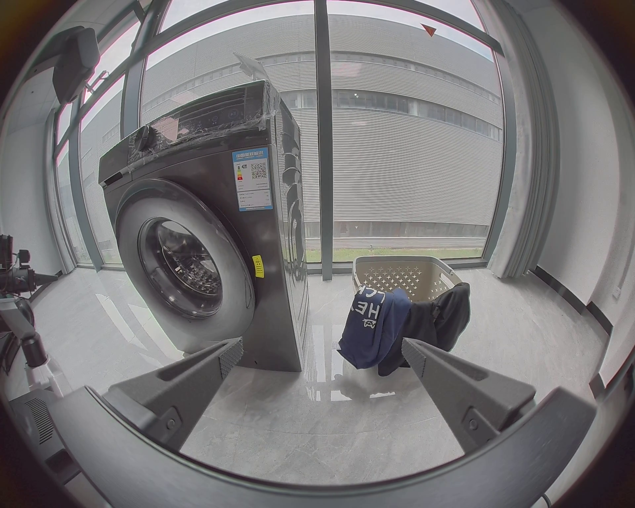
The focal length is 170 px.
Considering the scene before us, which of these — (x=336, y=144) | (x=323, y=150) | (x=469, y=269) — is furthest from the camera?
(x=469, y=269)

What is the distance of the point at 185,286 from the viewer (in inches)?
19.77

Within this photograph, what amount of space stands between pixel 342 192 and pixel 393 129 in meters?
0.52

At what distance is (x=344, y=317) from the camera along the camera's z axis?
2.756ft

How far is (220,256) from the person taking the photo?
32.0 centimetres

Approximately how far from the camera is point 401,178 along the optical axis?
3.289ft

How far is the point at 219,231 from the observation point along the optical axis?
0.934 ft

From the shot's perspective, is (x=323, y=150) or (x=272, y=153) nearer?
(x=272, y=153)

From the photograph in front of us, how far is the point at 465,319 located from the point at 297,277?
0.56 m

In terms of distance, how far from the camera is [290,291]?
1.356 feet

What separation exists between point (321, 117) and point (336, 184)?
0.41 metres

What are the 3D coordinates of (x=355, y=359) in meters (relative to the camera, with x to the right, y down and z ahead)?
(0.116, 0.327, 0.485)

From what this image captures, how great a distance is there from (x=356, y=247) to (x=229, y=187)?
103.8cm

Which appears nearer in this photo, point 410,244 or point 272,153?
point 272,153

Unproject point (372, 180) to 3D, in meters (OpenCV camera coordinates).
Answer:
(0.348, -0.466, 1.017)

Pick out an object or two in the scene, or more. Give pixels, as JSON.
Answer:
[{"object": "white wall", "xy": [583, 197]}]

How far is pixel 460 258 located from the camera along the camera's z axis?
4.085ft

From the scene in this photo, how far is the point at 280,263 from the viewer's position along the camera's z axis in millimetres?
357
